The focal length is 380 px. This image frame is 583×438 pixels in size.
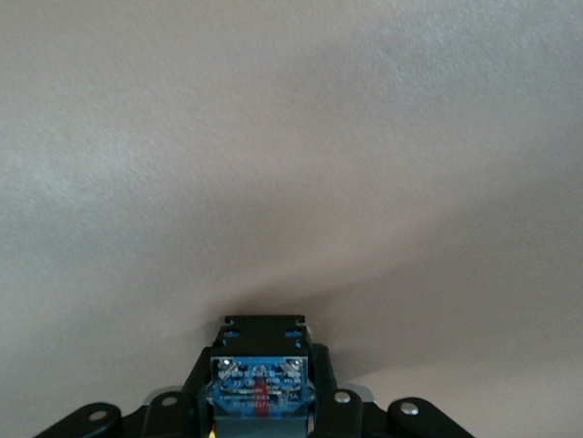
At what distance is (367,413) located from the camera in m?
0.115

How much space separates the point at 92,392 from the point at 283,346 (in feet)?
0.311

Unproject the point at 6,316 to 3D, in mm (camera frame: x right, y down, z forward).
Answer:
(-116, 39, 151)

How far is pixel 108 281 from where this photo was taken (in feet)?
0.485

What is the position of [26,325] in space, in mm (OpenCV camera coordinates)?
(-108, 44, 152)

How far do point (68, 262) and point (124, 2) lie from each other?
3.78 inches

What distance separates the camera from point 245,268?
146 millimetres

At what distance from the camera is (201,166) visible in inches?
5.39

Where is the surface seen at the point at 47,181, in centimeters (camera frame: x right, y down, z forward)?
(-9.0, -1.4, 13.9)

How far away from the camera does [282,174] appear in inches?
5.41

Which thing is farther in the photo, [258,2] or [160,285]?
[160,285]

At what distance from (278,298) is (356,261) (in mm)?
34

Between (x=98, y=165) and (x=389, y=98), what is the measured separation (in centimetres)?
10.7

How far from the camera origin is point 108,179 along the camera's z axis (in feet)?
0.454

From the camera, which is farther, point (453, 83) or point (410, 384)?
point (410, 384)

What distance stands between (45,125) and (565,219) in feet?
0.632

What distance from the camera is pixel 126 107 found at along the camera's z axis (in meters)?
0.132

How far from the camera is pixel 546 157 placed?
135mm

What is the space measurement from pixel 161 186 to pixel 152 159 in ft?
0.034

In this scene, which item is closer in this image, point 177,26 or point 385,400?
point 177,26

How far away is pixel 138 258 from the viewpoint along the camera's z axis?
145mm
